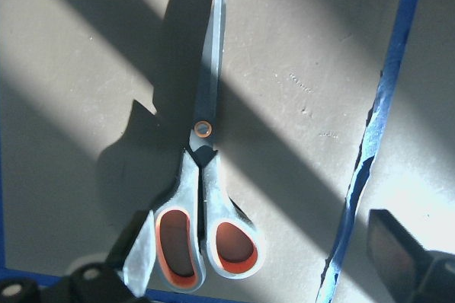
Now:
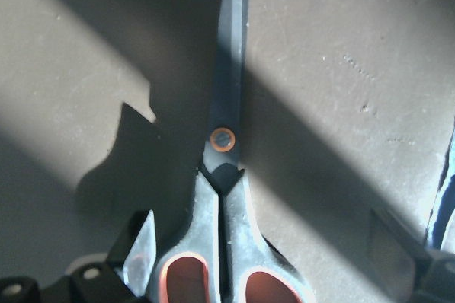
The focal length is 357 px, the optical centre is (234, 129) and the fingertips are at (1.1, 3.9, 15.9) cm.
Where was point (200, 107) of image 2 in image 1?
[188, 105]
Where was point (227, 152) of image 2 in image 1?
[206, 138]
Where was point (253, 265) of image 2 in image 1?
[221, 217]
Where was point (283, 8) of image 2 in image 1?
[249, 40]
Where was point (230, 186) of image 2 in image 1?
[207, 161]
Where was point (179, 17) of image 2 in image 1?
[176, 43]
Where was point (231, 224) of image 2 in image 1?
[207, 188]
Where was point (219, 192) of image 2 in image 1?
[199, 165]
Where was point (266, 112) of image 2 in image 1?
[234, 111]
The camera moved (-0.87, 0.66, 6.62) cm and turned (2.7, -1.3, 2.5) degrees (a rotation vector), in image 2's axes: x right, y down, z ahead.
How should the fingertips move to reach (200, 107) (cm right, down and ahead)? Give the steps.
In image 1: (188, 105)
Lens distortion: small
Corrected for the turn = (188, 105) rotated by (-2.7, 1.3, -2.5) degrees = (196, 124)
Shift in y = 124 - 107 = 17 px
Pixels from centre = 124 - 129 = -5 px
Depth = (focal length × move down - pixels from centre × move ahead) / shift = (357 × 0.66 - (-5) × 6.62) / 17 = (235.62 - (-33.1)) / 17 = 268.72 / 17 = 15.8 cm
Right of the camera = (x - centre x) × depth / focal length = (200 - 234) × 15.8 / 357 = -1.5 cm
Down from the camera = (y - centre y) × depth / focal length = (107 - 129) × 15.8 / 357 = -1.0 cm
From the fingertips = (right, down, depth) - fingertips = (-1.5, -1.0, 15.8) - (1.1, 3.9, 15.9) = (-2.6, -4.9, -0.1) cm
Between the fingers? no
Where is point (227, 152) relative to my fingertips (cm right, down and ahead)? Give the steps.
In image 1: (206, 138)
Lens distortion: small
Corrected for the turn = (206, 138) rotated by (-2.7, 1.3, -2.5) degrees = (215, 156)
Shift in x = 215 - 227 = -12 px
Pixels from centre = 215 - 234 = -19 px
Depth = (focal length × move right - pixels from centre × move ahead) / shift = (357 × (-0.87) - (-19) × 6.62) / (-12) = (-310.59 - (-125.78)) / (-12) = -184.81 / (-12) = 15.4 cm
Right of the camera = (x - centre x) × depth / focal length = (227 - 234) × 15.4 / 357 = -0.3 cm
Down from the camera = (y - centre y) × depth / focal length = (152 - 129) × 15.4 / 357 = 1.0 cm
From the fingertips = (right, down, depth) - fingertips = (-0.3, 1.0, 15.4) - (1.1, 3.9, 15.9) = (-1.4, -2.9, -0.5) cm
Between the fingers? no
